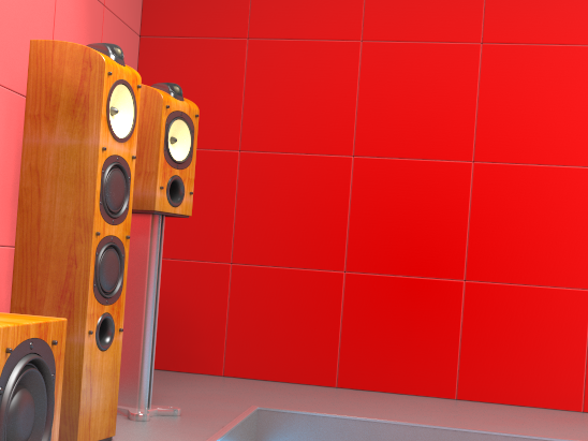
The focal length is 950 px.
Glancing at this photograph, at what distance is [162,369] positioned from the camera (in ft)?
13.8

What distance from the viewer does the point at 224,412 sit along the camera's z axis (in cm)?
316

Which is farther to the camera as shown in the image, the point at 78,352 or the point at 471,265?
the point at 471,265

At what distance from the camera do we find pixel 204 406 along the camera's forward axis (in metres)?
3.26

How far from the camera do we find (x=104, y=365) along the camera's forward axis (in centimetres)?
244

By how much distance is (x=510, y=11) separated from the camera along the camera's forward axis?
4108 millimetres

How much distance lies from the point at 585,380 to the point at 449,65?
4.65 feet

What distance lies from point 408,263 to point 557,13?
1.20 metres

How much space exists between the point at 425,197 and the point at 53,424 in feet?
8.25

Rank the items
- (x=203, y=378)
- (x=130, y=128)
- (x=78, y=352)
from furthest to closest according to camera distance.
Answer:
(x=203, y=378), (x=130, y=128), (x=78, y=352)

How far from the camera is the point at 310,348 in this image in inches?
162

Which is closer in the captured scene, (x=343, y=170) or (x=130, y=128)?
(x=130, y=128)

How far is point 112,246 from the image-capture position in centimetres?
245

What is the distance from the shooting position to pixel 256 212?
420 centimetres

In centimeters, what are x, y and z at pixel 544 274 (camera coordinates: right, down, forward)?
(103, 22, 403)

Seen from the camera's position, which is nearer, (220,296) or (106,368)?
(106,368)

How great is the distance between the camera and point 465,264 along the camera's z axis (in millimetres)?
4067

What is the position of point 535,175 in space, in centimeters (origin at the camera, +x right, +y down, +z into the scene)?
(99, -18, 406)

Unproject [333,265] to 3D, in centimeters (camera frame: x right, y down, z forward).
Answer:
(17, 20, 414)

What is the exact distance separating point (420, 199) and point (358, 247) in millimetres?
328

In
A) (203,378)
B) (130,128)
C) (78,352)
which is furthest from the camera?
(203,378)

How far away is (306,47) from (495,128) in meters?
0.88

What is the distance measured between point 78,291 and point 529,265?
2.26 meters
